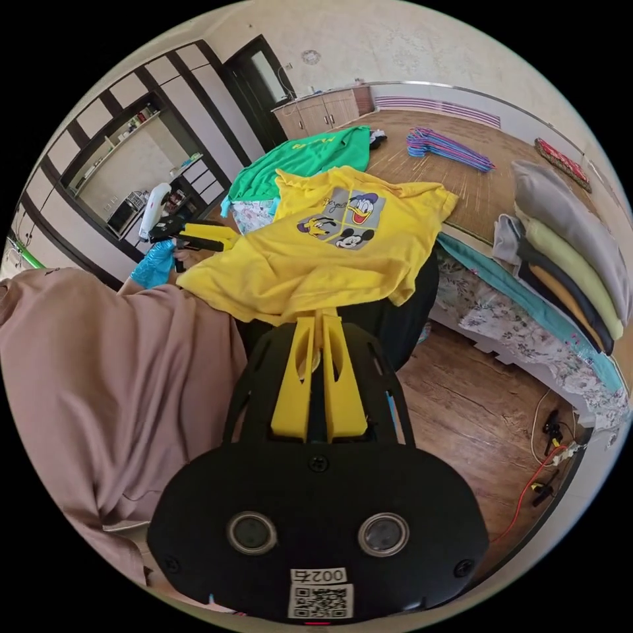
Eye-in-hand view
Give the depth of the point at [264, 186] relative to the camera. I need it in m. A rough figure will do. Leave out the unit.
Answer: 0.79
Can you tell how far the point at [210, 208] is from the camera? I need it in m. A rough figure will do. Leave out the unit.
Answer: 3.01
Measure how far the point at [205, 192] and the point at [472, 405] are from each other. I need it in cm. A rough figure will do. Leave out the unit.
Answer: 475
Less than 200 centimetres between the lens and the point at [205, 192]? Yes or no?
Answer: No
